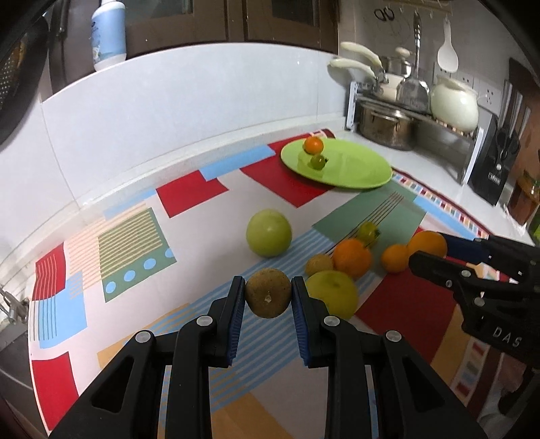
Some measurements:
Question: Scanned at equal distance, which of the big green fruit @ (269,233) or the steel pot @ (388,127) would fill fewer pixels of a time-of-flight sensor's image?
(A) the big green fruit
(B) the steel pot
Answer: (A)

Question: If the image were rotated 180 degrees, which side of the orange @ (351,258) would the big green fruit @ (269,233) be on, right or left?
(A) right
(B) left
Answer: (A)

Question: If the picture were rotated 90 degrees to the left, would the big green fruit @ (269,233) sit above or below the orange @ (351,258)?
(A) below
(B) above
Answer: (A)

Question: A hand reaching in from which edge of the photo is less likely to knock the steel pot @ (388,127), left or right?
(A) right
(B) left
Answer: (B)

